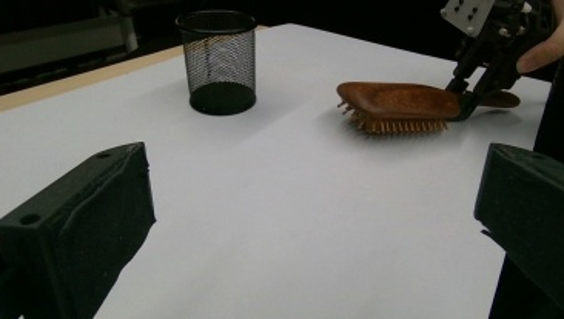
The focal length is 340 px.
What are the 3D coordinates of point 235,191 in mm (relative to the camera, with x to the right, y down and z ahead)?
(-40, 28, 289)

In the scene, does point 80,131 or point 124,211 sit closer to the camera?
point 124,211

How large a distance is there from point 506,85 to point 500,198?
331 millimetres

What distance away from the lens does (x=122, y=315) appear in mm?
200

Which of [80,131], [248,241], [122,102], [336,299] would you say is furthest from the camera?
[122,102]

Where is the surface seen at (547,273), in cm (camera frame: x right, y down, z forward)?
(5.8, 2.5, 7.1)

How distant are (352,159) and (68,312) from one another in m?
0.29

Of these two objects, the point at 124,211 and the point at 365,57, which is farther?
the point at 365,57

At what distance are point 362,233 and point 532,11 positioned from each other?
268 millimetres

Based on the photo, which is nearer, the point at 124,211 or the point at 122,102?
the point at 124,211

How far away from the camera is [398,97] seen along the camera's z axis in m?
0.34

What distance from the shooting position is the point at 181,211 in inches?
10.58

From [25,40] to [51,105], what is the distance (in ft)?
4.92

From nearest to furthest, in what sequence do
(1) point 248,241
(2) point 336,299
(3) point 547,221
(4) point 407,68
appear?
(3) point 547,221 → (2) point 336,299 → (1) point 248,241 → (4) point 407,68

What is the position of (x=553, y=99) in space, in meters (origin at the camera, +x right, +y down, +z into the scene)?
(0.390, -0.086, 0.462)

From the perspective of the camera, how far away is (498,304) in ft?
0.68

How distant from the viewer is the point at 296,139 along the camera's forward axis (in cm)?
35.9

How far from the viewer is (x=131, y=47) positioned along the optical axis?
1788 mm

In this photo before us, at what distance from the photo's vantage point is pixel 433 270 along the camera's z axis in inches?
9.07

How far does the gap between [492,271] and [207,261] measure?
0.20m

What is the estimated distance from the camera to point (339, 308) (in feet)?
0.68

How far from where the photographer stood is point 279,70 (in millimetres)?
514

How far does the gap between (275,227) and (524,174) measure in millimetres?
199
